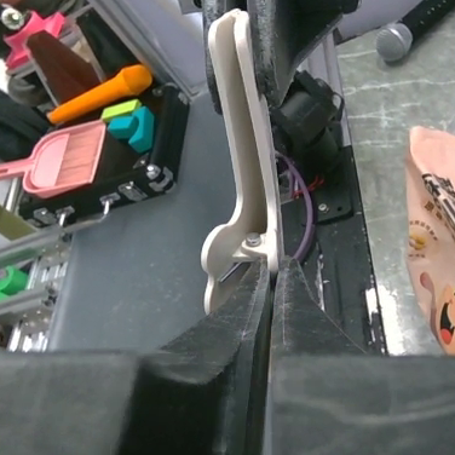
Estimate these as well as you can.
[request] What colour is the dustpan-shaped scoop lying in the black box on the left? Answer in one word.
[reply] Pink
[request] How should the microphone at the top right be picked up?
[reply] By its black handle
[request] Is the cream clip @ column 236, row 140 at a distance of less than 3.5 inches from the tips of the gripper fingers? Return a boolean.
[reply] True
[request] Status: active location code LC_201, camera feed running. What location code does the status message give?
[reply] LC_201
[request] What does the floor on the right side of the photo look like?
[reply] Grey, marbled and slightly shiny
